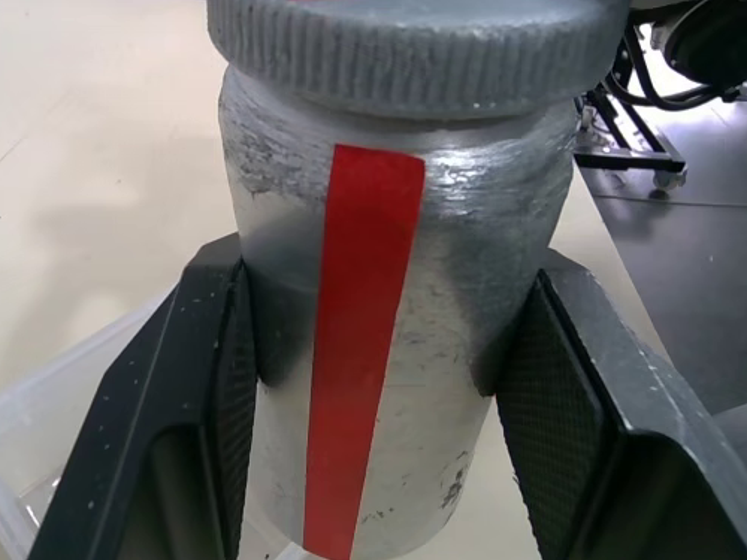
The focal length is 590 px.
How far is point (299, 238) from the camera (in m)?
0.07
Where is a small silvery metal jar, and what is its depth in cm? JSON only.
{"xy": [454, 67], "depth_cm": 5.4}
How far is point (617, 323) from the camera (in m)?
0.07
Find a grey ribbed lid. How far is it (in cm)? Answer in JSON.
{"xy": [525, 39], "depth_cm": 5.4}
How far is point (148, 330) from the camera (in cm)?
6.8
